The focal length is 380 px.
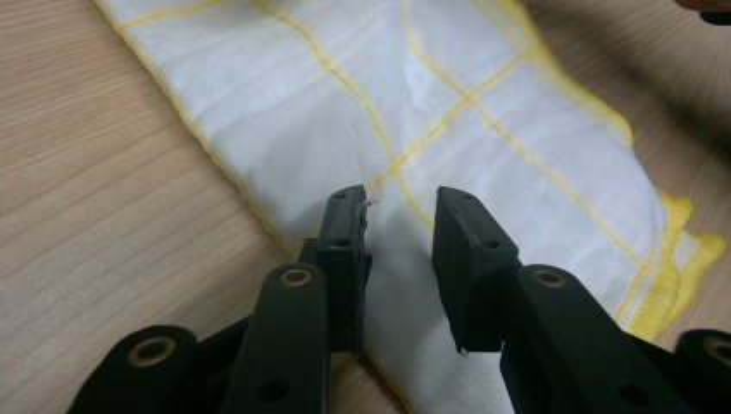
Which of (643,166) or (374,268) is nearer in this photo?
(374,268)

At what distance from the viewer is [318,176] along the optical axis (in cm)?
10.1

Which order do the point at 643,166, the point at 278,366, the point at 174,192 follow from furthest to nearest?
the point at 643,166 → the point at 174,192 → the point at 278,366

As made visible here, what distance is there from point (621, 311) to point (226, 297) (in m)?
0.115

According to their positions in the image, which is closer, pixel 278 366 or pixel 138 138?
pixel 278 366

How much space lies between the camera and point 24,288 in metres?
0.090

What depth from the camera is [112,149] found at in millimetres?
110

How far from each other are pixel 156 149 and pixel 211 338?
0.073 m

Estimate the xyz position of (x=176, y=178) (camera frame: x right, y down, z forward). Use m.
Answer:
(-0.056, -0.009, 0.111)

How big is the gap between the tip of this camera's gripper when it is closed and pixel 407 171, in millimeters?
13

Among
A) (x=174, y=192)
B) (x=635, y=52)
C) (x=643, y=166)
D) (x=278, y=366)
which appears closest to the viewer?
(x=278, y=366)

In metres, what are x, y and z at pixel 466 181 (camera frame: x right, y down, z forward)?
(0.033, -0.008, 0.121)

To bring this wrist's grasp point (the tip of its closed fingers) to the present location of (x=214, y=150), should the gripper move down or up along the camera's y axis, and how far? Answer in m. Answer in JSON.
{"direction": "up", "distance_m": 0.019}

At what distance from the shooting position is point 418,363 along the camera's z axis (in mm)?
94

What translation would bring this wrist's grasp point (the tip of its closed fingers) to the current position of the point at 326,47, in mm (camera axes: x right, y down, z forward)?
(-23, -56, 15)

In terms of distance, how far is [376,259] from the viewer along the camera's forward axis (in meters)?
0.098

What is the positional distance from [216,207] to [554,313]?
0.091 m

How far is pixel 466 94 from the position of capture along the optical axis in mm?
147

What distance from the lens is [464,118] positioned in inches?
5.48

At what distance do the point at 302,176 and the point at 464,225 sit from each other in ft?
0.145

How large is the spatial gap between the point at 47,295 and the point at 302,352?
0.078 meters

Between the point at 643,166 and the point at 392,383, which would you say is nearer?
the point at 392,383

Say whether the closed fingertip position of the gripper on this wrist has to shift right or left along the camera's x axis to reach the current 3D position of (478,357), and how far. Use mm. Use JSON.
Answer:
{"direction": "right", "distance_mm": 18}

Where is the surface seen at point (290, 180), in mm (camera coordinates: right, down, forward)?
(-20, -7, 101)

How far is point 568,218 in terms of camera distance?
0.126 m

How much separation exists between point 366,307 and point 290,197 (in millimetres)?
36

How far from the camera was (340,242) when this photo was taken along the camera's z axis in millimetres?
75
